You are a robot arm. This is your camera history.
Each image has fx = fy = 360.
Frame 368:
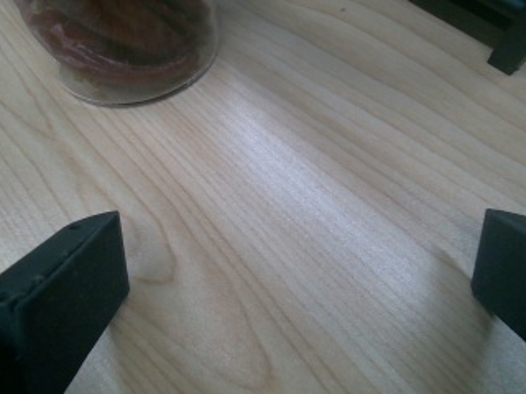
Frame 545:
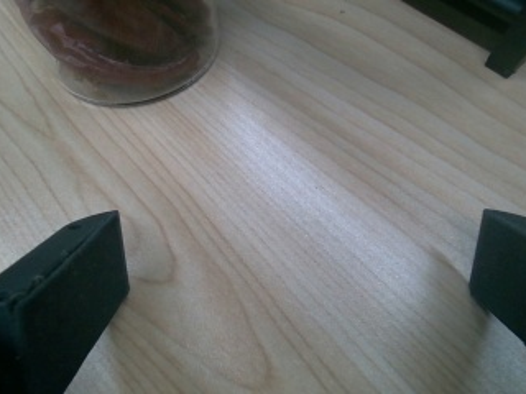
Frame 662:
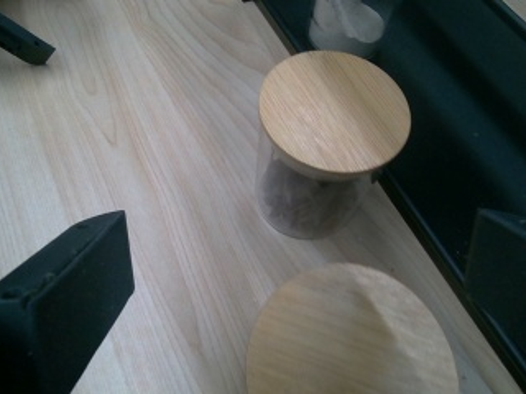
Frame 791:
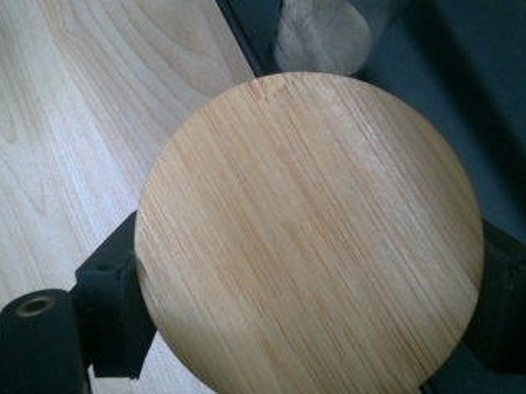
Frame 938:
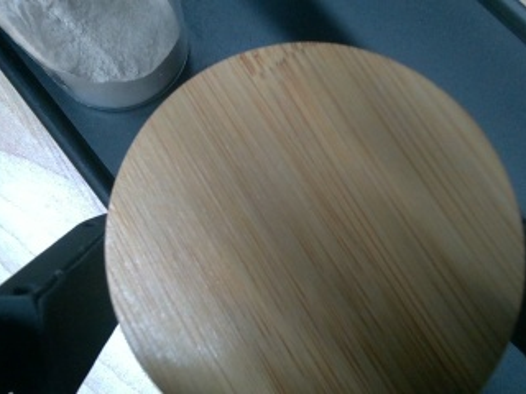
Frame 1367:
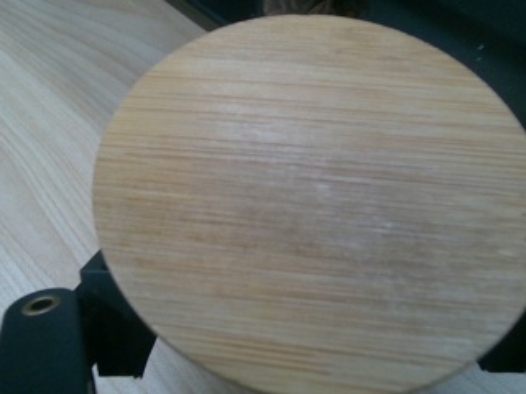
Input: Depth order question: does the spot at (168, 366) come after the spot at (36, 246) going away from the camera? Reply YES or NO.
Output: NO
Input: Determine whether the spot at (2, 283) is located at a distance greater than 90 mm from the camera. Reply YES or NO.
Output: YES
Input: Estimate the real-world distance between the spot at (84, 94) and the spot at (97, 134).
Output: About 32 mm, straight-line.
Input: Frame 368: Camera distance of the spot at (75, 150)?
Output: Roughly 116 mm from the viewpoint.
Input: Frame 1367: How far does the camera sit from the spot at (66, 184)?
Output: The depth is 172 mm.
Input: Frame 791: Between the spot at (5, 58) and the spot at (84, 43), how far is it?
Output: About 49 mm.
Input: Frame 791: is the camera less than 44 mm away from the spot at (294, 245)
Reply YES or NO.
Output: NO
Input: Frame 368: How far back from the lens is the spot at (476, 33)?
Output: The depth is 137 mm.
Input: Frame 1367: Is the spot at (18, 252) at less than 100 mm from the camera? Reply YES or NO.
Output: NO
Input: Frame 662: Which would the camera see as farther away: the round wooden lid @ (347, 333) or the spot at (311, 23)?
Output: Looks like the spot at (311, 23).
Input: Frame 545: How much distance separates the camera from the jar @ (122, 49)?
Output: Its depth is about 109 mm.
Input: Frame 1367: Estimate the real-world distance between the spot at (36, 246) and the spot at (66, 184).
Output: Approximately 32 mm.
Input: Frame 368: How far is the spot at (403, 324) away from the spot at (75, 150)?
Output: roughly 111 mm
